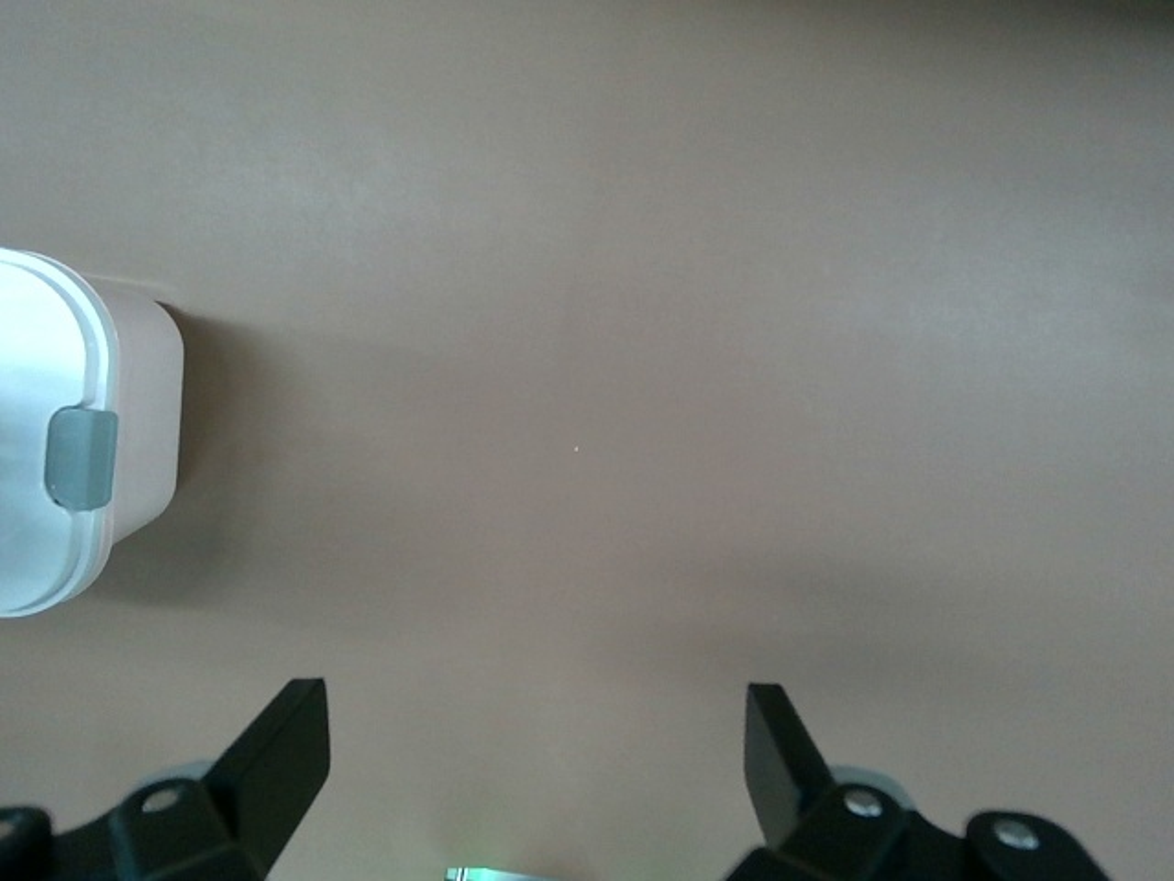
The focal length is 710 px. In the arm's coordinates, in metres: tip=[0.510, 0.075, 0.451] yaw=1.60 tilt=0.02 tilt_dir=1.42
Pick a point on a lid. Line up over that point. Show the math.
Lid: at (59, 423)
Where the gripper would land: (565, 450)
Offset right in the image ≈ -0.316 m
Offset up in the image ≈ 0.043 m
Image right, in the arm's axes = (cos(yaw), sin(yaw)) = (cos(1.60), sin(1.60)) = (-0.029, 1.000)
Image up, in the arm's axes = (-sin(yaw), cos(yaw)) = (-1.000, -0.029)
Move = offset right × image right + offset up × image up = -0.316 × (-0.029, 1.000) + 0.043 × (-1.000, -0.029) = (-0.034, -0.317) m
New position = tip + move = (0.510, 0.075) + (-0.034, -0.317) = (0.476, -0.242) m
Distance to move = √((-0.034)² + (-0.317)²) = 0.319 m
Lined up to begin with (within 0.02 m)? 0.319 ≥ 0.02, so no
